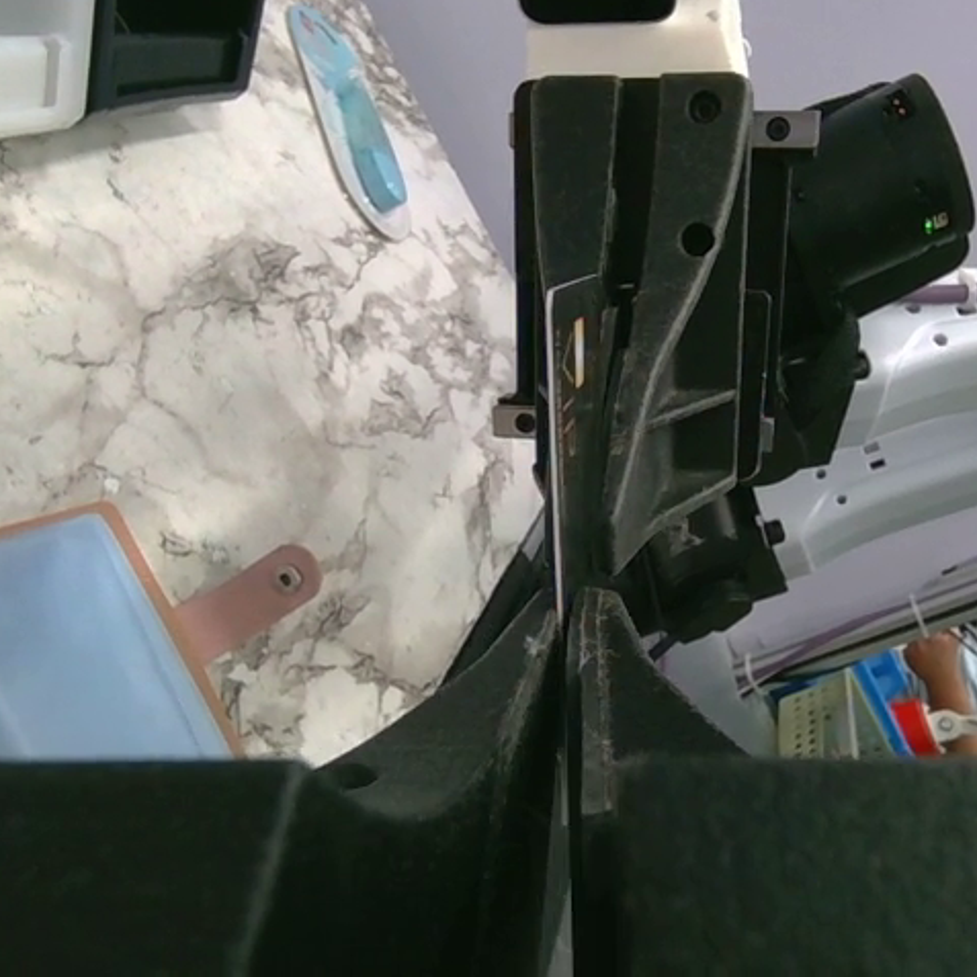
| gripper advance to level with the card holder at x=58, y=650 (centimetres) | 4.3 |
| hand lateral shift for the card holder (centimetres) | left 14.5 |
